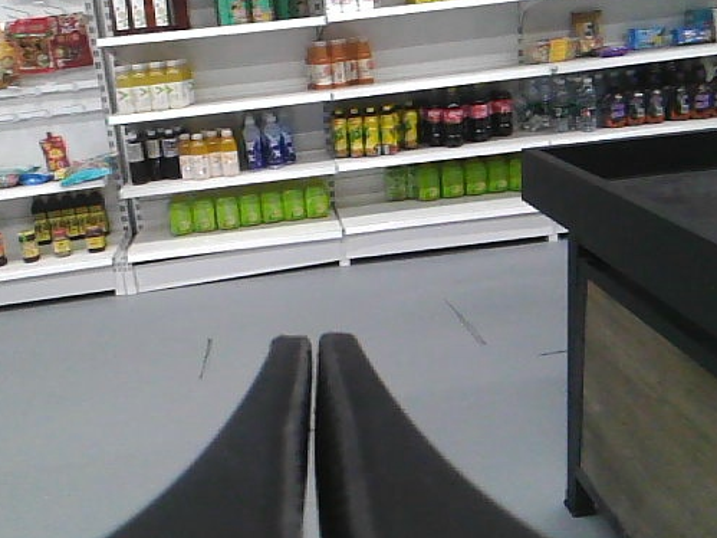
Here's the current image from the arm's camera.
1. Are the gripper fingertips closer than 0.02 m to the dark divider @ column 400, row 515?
no
